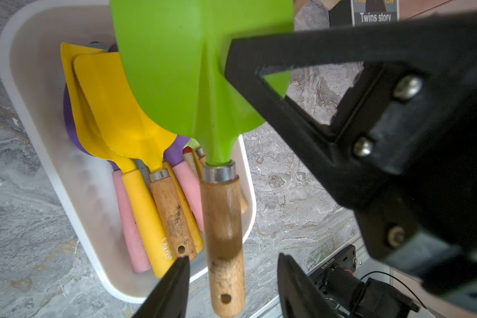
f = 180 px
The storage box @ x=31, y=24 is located 18.8 centimetres from the end effector's fingertips.
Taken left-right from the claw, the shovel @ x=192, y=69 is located 1.7 centimetres left.
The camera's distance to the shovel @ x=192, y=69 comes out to 7.6 centimetres.
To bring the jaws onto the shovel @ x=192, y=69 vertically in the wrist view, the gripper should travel 8.4 centimetres up.
